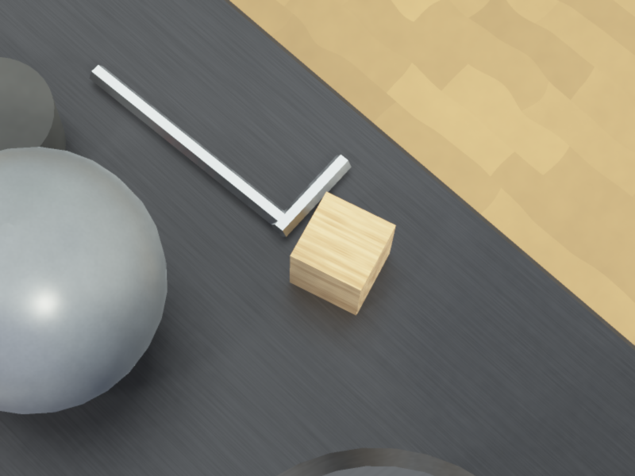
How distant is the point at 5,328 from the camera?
291 millimetres

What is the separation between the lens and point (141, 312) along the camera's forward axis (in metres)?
0.308

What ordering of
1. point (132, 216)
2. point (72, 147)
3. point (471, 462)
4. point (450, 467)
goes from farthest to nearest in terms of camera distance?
1. point (72, 147)
2. point (471, 462)
3. point (132, 216)
4. point (450, 467)

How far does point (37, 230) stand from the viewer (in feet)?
0.959

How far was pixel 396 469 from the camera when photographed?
218 mm

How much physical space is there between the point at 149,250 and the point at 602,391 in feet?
0.428

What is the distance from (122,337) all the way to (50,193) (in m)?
0.038

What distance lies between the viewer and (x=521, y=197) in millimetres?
1356

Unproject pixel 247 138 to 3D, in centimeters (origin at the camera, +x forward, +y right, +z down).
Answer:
(37.6, -2.1, -2.9)

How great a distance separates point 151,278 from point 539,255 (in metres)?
1.058

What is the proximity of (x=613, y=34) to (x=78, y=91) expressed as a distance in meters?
1.142

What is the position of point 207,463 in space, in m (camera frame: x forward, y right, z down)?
(0.340, -0.029, 0.060)

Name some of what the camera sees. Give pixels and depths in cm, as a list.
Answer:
- hex key (217,166): 36.7 cm

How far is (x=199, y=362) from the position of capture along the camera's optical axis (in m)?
0.350

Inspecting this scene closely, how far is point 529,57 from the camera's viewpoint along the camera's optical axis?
1.419m

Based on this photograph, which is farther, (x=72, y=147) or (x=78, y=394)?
(x=72, y=147)

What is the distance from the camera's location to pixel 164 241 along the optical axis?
0.363m

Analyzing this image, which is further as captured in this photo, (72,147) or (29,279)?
(72,147)
